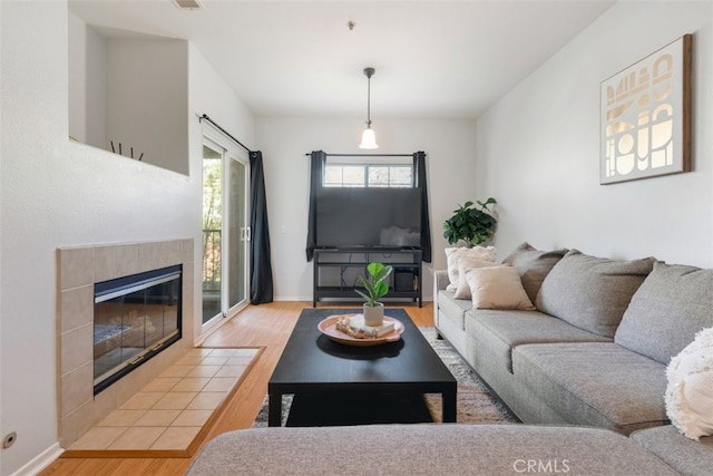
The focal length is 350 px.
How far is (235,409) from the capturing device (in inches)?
81.7

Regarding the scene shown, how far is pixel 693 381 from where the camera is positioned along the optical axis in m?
1.08

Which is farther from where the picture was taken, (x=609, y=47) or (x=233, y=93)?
(x=233, y=93)

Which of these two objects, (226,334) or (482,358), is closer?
(482,358)

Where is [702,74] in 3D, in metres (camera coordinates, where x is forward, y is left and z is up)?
(1.79, -1.79, 0.85)

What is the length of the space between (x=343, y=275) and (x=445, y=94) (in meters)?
2.65

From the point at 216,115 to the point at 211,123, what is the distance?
0.90 ft

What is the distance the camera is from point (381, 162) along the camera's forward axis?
497 cm

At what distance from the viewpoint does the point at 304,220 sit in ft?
16.2

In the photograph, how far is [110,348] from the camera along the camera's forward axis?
207 centimetres

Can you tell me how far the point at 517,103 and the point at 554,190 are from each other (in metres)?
1.23

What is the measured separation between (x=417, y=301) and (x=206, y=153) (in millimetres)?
3203

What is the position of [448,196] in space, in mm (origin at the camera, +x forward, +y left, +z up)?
(5027, -1332, 597)

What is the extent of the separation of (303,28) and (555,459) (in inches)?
117

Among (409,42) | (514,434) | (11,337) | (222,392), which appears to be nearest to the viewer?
(514,434)

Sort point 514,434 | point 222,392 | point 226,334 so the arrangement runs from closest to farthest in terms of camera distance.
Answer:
point 514,434, point 222,392, point 226,334

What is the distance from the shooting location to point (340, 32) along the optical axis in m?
2.73

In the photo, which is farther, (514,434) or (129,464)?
(129,464)

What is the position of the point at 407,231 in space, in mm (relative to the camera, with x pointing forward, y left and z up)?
(4766, -696, 92)

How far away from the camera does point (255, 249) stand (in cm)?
467

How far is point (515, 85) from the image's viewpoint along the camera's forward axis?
12.4ft

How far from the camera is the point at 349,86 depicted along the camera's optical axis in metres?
3.79

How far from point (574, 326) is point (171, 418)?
2396 mm
